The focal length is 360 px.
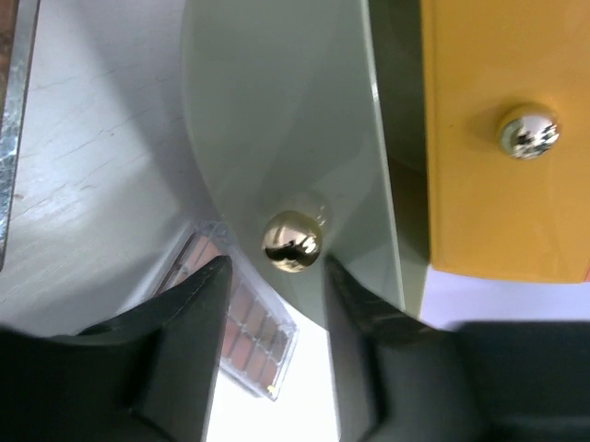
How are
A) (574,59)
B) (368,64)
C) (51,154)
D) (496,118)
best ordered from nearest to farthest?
(368,64) → (51,154) → (574,59) → (496,118)

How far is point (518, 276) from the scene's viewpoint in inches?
8.41

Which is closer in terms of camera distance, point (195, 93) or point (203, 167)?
point (195, 93)

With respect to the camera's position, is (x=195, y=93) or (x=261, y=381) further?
(x=261, y=381)

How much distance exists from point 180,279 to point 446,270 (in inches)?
6.42

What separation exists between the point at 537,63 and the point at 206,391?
168 mm

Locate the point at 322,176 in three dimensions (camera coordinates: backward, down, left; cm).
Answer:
(-12.0, -1.6, -1.1)

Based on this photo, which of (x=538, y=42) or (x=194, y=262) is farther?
(x=194, y=262)

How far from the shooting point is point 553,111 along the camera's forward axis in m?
0.145

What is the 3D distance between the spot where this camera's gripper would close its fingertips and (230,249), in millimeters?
53

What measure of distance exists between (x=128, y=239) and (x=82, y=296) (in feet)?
0.086

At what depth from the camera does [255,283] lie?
0.732ft

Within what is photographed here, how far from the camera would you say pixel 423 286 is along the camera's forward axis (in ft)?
0.704

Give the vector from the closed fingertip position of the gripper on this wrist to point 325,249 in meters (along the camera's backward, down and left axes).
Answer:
(0.007, -0.007, -0.020)

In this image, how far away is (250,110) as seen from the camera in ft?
0.373

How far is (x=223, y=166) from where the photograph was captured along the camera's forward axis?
13.6 centimetres

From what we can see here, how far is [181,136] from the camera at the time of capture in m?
0.159

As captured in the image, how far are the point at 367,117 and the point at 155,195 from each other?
0.093 metres

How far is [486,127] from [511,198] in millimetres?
42

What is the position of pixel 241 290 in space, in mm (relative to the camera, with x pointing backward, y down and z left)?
(-208, 38, 27)

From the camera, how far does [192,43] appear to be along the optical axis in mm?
109

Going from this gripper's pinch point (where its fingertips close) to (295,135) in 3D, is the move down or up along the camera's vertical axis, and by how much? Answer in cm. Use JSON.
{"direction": "up", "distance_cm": 4.4}

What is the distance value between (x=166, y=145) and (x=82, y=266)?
0.194 ft

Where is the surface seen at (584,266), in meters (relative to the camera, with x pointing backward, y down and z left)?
(-0.193, 0.023, -0.160)

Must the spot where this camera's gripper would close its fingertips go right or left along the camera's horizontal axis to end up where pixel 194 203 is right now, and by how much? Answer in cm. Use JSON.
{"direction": "left", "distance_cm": 3.8}

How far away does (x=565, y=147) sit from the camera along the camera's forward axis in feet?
0.503

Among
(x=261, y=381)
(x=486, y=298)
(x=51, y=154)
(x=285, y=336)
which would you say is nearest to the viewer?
(x=51, y=154)
